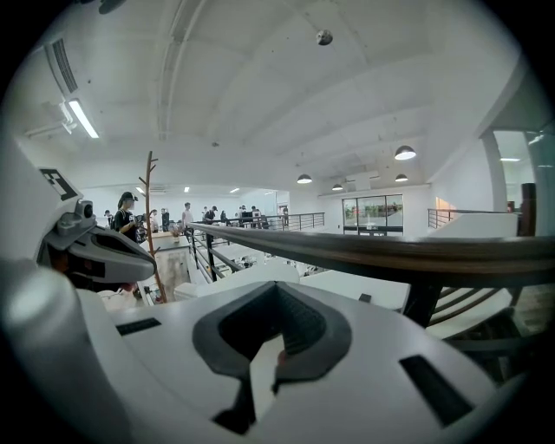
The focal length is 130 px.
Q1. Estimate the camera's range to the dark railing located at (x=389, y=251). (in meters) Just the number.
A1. 0.181

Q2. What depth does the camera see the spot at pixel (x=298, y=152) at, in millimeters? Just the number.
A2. 4506

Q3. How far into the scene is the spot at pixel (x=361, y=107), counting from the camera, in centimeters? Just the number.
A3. 223.9

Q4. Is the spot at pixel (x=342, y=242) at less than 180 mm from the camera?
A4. No

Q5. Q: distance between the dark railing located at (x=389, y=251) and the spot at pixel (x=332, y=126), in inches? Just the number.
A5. 163.9

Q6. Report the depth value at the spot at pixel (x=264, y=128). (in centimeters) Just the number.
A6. 332.2

